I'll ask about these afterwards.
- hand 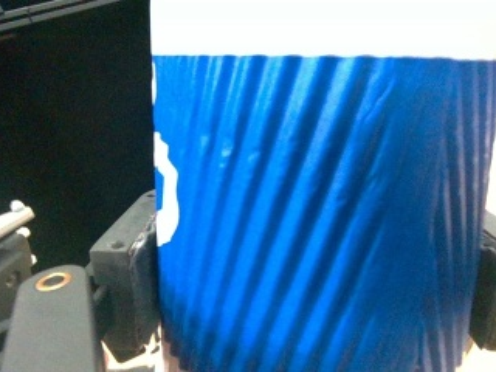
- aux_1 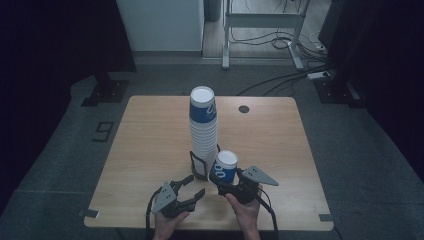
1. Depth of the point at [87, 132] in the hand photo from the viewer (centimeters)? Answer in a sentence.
Seen from the camera, the point at [87, 132] in the hand photo lies at a depth of 103.1 centimetres.
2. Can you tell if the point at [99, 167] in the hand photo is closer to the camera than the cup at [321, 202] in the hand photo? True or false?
False.
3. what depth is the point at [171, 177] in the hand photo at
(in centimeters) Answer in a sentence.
Along the camera's viewing axis, the point at [171, 177] in the hand photo is 6.1 centimetres out.
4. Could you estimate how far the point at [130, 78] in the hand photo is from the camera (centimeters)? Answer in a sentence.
The camera is separated from the point at [130, 78] in the hand photo by 108.1 centimetres.
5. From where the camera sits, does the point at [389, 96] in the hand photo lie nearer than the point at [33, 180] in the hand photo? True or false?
True.
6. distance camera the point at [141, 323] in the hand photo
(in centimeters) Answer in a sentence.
The depth of the point at [141, 323] in the hand photo is 7.4 centimetres.
